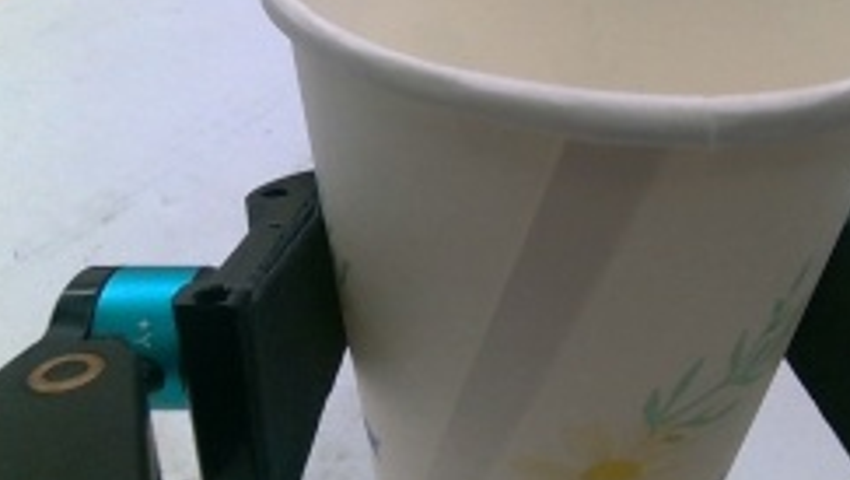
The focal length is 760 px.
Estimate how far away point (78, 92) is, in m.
0.322
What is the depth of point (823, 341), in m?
0.092
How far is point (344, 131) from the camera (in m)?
0.069
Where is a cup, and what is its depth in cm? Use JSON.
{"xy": [592, 232], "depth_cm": 6.3}
